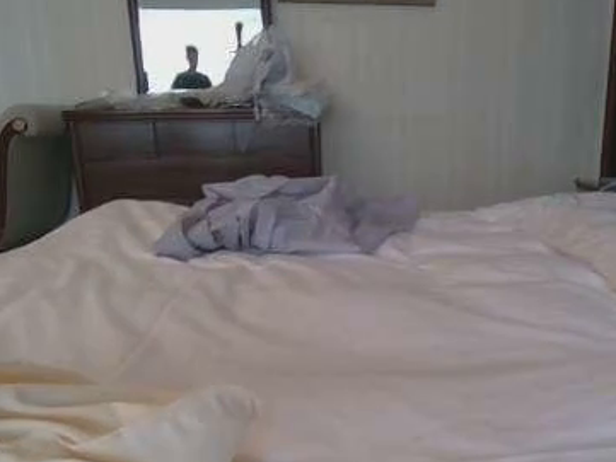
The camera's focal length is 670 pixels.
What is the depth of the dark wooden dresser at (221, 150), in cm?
308.5
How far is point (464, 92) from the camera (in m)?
3.585
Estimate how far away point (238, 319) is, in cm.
84.9
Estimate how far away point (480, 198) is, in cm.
376.0
